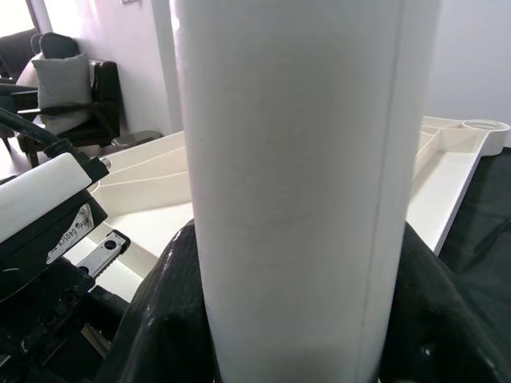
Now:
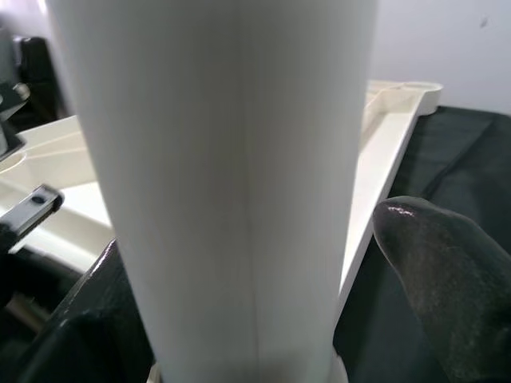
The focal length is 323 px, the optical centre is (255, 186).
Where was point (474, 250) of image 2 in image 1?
on the gripper
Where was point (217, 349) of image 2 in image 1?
out of view
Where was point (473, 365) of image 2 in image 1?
out of view
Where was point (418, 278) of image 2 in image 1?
on the gripper
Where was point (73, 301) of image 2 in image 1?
on the gripper
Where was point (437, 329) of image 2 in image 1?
on the gripper
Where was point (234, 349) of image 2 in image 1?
out of view
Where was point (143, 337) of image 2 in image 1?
on the gripper
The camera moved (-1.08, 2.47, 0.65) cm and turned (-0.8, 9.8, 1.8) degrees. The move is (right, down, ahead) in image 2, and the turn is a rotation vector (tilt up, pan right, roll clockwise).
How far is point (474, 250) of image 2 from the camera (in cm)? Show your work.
Same point in image 1: it moves with the camera, so can't triangulate
Depth by eye ≈ 6.5 cm
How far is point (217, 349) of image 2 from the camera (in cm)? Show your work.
Same point in image 1: out of view, so can't triangulate
Depth by eye ≈ 6.2 cm
